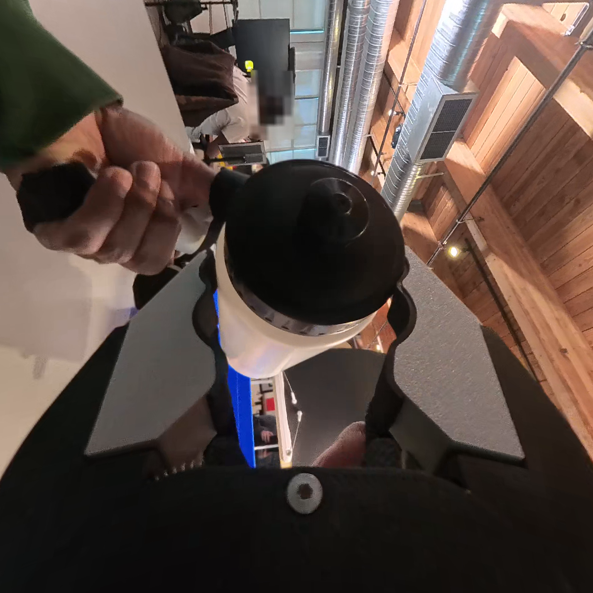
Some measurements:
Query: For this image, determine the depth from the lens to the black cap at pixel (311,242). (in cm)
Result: Depth: 9.9 centimeters.
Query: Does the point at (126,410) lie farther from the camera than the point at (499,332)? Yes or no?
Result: No.
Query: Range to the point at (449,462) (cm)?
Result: Close to 6.3 centimeters.
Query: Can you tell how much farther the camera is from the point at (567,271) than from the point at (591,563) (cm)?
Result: Roughly 241.1 centimeters.
